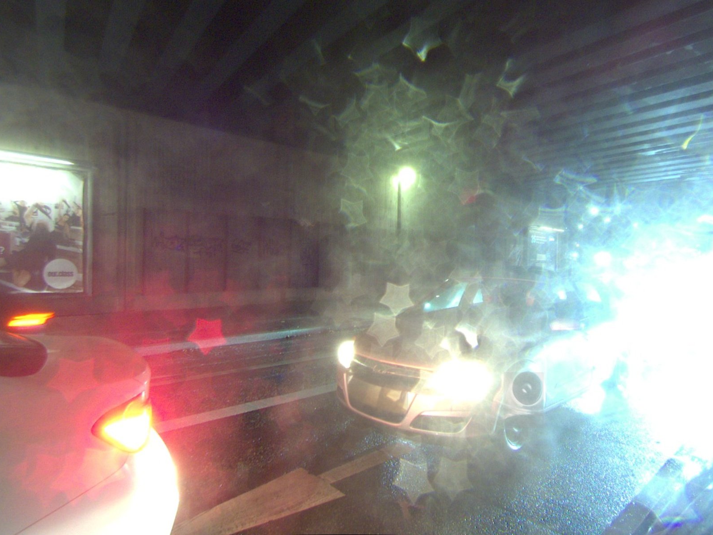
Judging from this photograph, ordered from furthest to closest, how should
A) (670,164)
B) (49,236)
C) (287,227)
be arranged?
1. (670,164)
2. (287,227)
3. (49,236)

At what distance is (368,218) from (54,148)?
9.39 meters

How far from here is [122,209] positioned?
10101mm

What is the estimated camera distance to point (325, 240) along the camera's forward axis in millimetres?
14281

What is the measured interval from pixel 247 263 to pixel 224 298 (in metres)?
1.14

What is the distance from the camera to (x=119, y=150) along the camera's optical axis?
1001 centimetres

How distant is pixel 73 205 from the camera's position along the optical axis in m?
9.31

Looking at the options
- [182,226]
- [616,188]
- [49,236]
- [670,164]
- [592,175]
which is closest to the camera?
[49,236]

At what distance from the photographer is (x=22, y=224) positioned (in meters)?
8.69

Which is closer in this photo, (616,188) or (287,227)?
(287,227)

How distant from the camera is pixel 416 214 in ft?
57.2

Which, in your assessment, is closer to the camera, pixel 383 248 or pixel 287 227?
pixel 287 227

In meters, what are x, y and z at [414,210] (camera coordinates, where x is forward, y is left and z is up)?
(17.35, -2.27, 2.15)

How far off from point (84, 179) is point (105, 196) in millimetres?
544

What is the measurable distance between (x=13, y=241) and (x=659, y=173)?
22.7 meters

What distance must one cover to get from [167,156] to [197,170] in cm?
78

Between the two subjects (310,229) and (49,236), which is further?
(310,229)

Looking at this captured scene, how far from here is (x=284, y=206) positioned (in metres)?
13.2

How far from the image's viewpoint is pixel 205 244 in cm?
1147

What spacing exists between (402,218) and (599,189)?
42.3 feet

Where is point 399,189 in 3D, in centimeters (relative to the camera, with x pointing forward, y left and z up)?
(1670, -162, 283)

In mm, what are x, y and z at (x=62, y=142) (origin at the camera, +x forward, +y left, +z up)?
(9215, 6249, 2551)

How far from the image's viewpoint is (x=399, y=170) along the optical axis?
1666cm
